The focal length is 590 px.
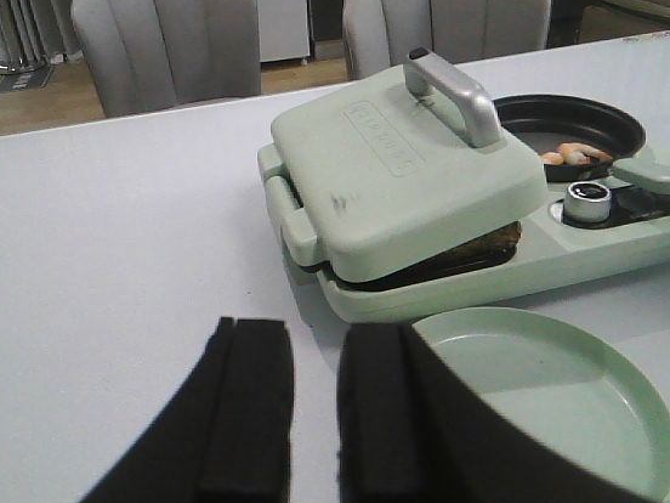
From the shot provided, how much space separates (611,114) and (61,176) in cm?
63.0

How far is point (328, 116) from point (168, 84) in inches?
50.27

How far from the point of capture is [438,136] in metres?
0.462

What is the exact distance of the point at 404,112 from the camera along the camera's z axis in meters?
0.507

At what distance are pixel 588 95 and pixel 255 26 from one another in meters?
1.056

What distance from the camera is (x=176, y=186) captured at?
69.2 cm

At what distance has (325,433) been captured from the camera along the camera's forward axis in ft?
1.286

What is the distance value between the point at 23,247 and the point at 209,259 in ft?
0.661

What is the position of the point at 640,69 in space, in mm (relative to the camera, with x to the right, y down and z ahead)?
(457, -272, 896)

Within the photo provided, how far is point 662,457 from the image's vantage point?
35.4 cm

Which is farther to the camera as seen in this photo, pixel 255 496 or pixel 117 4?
pixel 117 4

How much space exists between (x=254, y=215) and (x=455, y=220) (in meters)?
0.280

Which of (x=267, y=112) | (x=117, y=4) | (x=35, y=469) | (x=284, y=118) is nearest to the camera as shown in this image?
(x=35, y=469)

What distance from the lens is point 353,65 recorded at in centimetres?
130.2

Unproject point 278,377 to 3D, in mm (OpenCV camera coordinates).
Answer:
(-9, 19, 92)

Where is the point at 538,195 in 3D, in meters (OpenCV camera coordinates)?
(0.140, -0.039, 0.413)

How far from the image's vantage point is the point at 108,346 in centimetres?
47.7

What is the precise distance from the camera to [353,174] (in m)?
0.460

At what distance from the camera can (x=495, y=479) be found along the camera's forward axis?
0.230 ft

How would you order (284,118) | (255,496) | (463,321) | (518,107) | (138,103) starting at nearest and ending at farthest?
(255,496) < (463,321) < (284,118) < (518,107) < (138,103)

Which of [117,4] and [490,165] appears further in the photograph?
[117,4]

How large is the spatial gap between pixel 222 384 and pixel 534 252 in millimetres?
393
